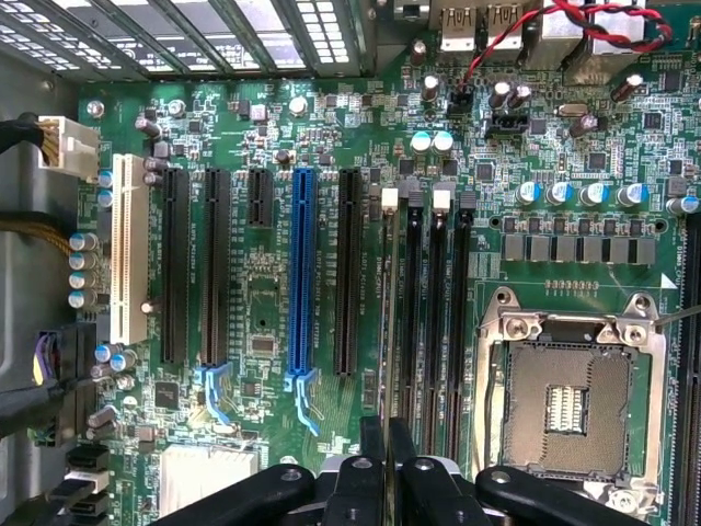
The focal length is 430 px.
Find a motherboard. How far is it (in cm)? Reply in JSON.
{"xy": [320, 254], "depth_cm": 19.7}
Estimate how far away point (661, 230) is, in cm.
17.8
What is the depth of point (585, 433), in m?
0.184
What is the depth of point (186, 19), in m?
0.152
